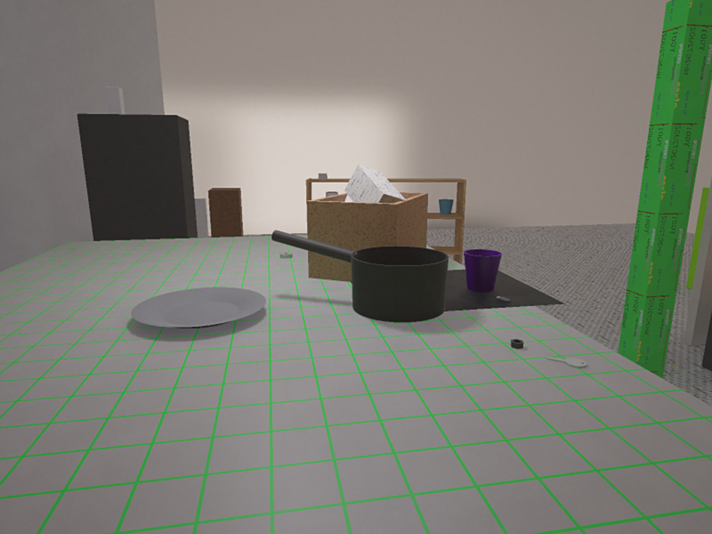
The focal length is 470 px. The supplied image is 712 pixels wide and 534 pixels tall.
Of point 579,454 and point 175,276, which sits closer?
point 579,454

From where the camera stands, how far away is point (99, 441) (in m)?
0.449

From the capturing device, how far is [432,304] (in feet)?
2.550

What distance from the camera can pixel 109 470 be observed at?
0.409 meters

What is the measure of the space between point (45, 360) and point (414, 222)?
29.70 inches

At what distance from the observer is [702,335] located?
7.329 feet

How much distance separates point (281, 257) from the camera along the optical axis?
4.081ft

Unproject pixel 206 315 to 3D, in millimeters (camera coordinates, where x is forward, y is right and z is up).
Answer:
(790, -252, -81)

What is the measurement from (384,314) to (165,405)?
36.7 centimetres

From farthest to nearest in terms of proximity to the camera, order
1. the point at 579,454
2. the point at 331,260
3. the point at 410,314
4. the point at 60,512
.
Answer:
the point at 331,260 → the point at 410,314 → the point at 579,454 → the point at 60,512

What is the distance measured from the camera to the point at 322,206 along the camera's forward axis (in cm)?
99.6

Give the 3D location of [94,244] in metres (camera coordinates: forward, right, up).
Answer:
(1.442, -0.800, 0.070)

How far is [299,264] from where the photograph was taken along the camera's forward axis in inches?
46.17

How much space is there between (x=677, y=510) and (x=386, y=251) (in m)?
0.614

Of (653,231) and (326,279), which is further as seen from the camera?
(653,231)

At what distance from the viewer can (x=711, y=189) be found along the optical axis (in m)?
2.097

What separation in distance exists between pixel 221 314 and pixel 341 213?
13.19 inches
